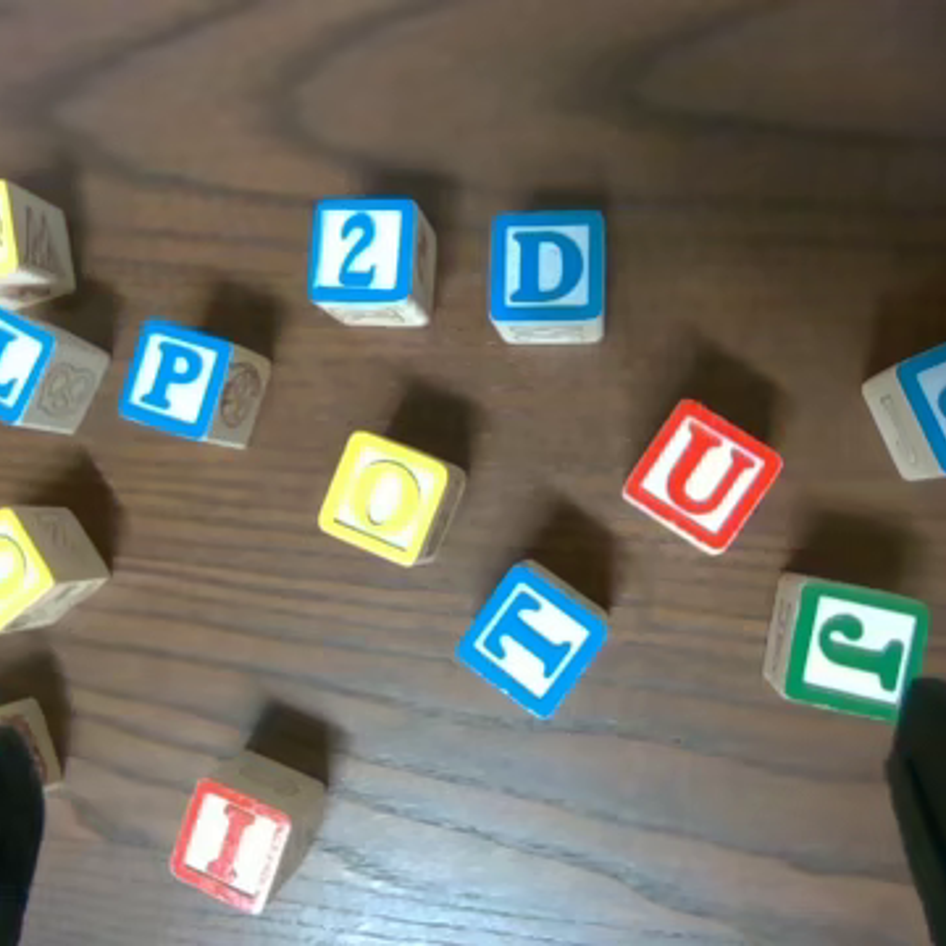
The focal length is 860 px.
remaining fingertip advance to the blue-framed cube at <534, 642>: 11cm
the yellow cube at <392, 497> observed depth: 23cm
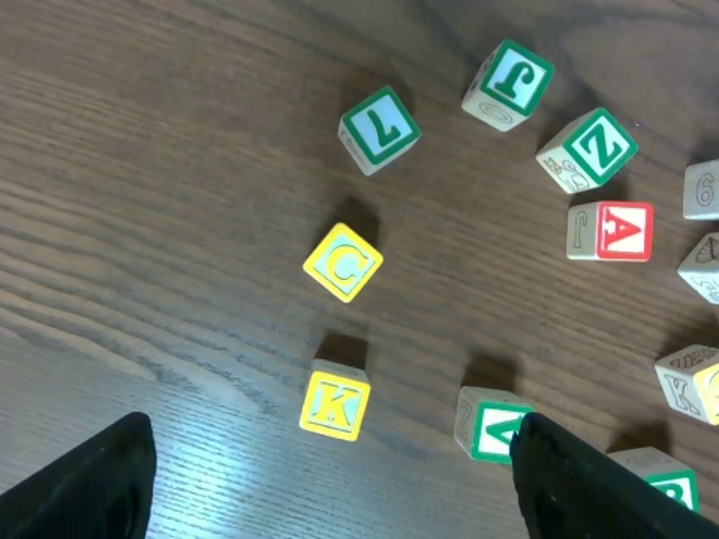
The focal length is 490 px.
remaining fingertip advance to the yellow cube at <345, 261>: 15cm
the block at <514, 77> observed depth: 24cm
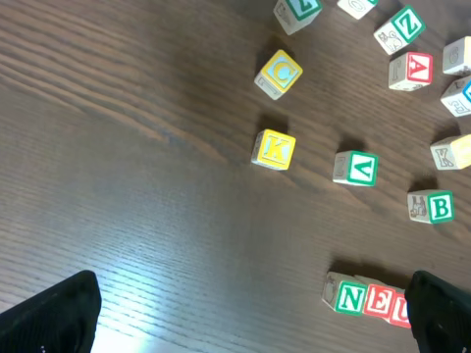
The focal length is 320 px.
remaining fingertip advance to the yellow cube at <275, 143>: 20cm
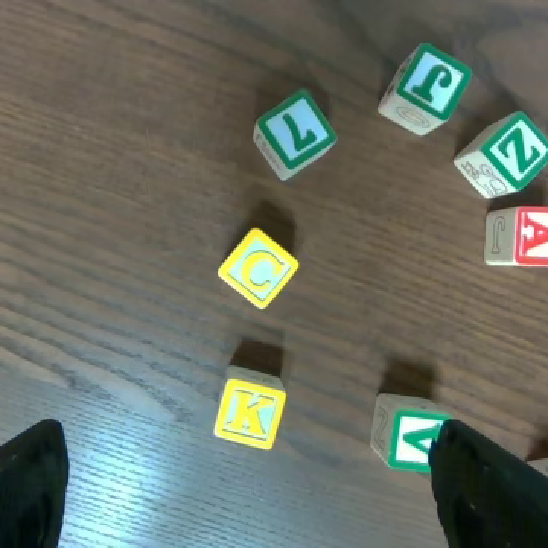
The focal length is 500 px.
remaining fingertip advance to the yellow cube at <258, 271>: 15cm
